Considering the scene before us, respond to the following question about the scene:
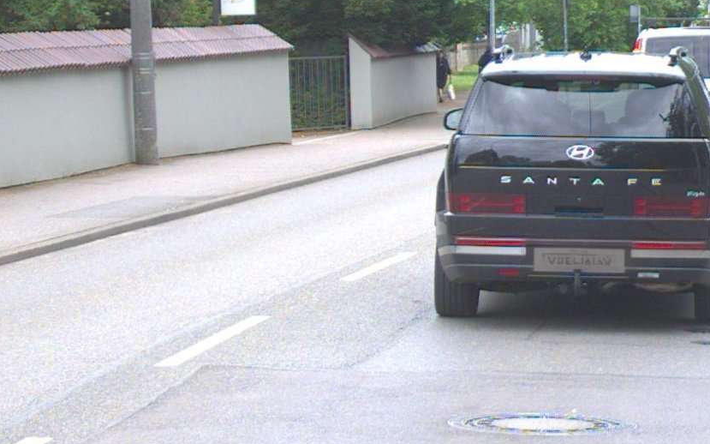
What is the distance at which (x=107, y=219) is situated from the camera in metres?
30.3

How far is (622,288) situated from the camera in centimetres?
1716

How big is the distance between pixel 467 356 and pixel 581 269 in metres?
1.02

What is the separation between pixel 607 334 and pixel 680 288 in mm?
1045

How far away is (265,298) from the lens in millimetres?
20151

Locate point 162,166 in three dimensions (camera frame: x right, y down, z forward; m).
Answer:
(-2.73, -0.78, 41.87)

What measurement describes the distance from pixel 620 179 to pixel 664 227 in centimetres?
42

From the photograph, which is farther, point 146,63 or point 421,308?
point 146,63

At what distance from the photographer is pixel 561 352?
1706 centimetres

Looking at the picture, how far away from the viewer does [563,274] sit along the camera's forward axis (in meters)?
17.4

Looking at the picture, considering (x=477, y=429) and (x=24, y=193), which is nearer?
(x=477, y=429)

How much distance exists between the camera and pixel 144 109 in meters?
41.6

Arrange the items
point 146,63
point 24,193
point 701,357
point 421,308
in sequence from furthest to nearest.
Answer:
1. point 146,63
2. point 24,193
3. point 421,308
4. point 701,357

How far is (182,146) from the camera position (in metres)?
41.9

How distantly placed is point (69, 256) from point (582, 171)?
10.0 metres

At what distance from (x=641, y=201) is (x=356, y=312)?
108 inches

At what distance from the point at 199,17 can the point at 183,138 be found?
26.2ft

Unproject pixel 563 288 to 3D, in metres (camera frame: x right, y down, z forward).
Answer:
(1.22, 0.39, 17.20)

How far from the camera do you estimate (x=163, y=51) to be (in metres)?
41.9

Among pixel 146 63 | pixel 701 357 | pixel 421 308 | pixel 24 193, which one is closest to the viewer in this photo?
pixel 701 357

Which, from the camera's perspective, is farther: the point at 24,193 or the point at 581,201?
the point at 24,193

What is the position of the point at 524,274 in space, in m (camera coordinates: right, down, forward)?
(1.00, 0.31, 17.38)

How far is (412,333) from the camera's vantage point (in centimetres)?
1821
